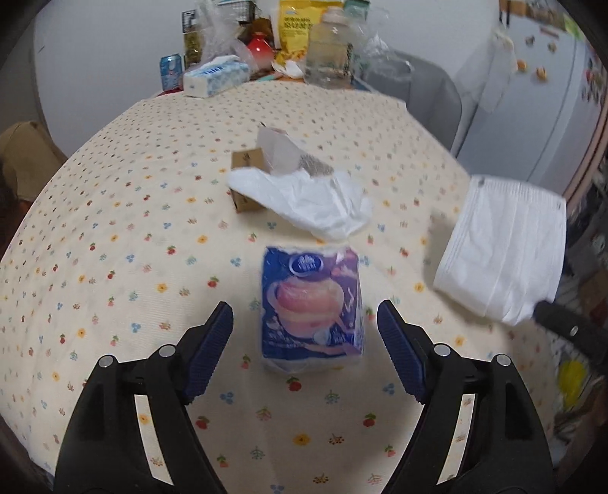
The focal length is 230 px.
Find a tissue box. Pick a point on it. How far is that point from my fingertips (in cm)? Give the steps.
Where the fingertips would meet: at (303, 304), depth ~ 13.1 cm
Tissue box: at (311, 292), depth ~ 11.7 cm
Ahead = object depth - fingertip depth = 11.7 - 13.1 = -1.4 cm
Right of the fingertips ~ 0.4 cm
Down from the fingertips ~ -1.0 cm
Total distance = sqrt(ahead**2 + right**2 + down**2) = sqrt((-1.4)**2 + 0.4**2 + (-1.0)**2) = 1.8 cm
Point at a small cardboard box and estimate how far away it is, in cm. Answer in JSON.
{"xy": [247, 158], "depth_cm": 17.4}
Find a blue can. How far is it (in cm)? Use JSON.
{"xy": [171, 71], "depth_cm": 42.7}
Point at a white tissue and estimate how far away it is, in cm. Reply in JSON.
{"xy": [330, 206], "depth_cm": 15.6}
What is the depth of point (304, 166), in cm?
19.5
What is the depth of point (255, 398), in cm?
10.1
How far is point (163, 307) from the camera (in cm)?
12.5
